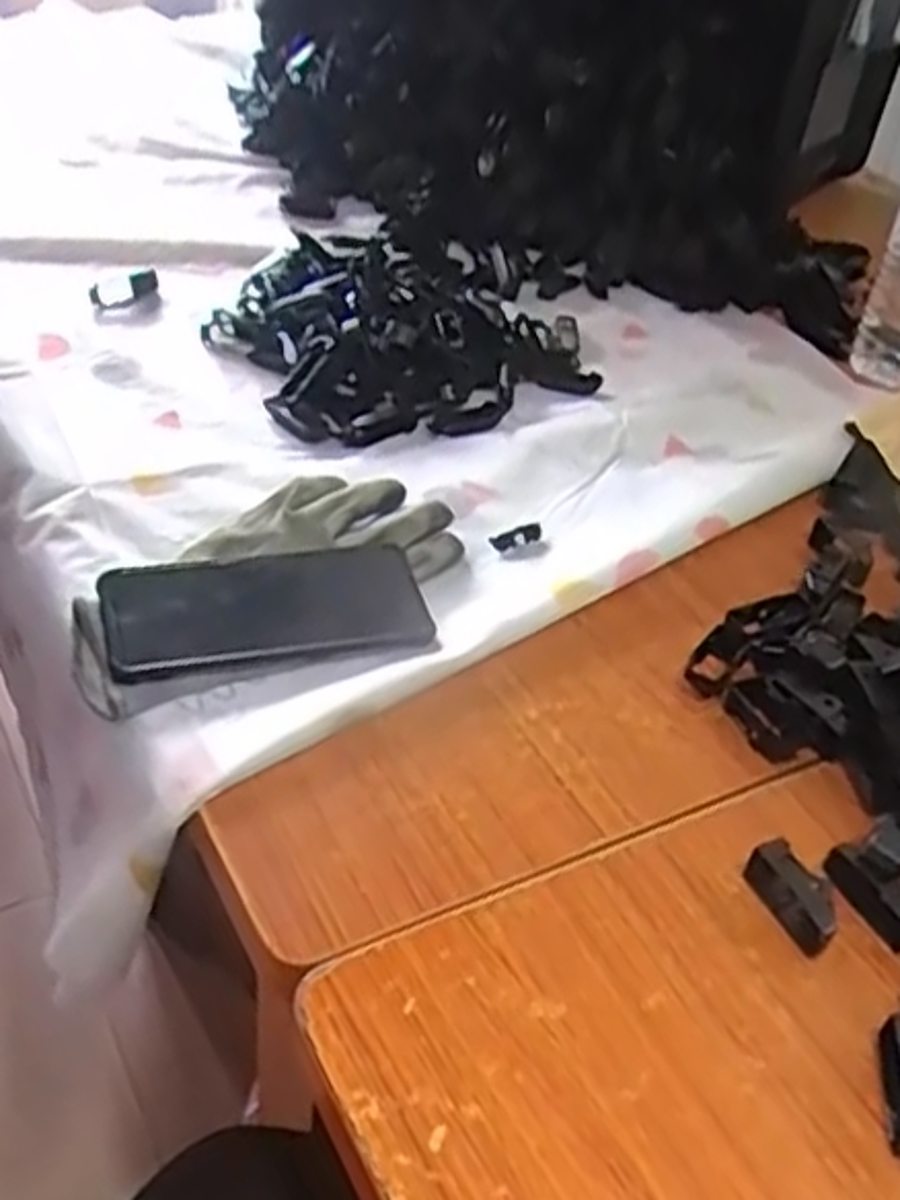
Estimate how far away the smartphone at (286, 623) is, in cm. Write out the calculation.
Edges: (101, 630), (419, 587)
Physical span parallel to the image plane ≈ 16.5 cm
Apparent span = √((419 − 101)² + (630 − 587)²) = 321 px
Focal length ≈ 1180 px
Distance from the camera = focal length × physical span ÷ apparent span = 1180 × 16.5 ÷ 321 = 60.7 cm
